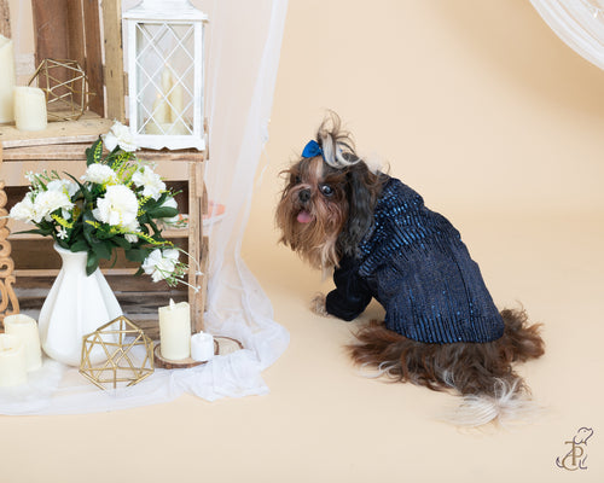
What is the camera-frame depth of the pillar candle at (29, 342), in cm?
212.1
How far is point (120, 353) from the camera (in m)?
2.118
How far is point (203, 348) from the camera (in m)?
2.195
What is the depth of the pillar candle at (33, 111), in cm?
224.4
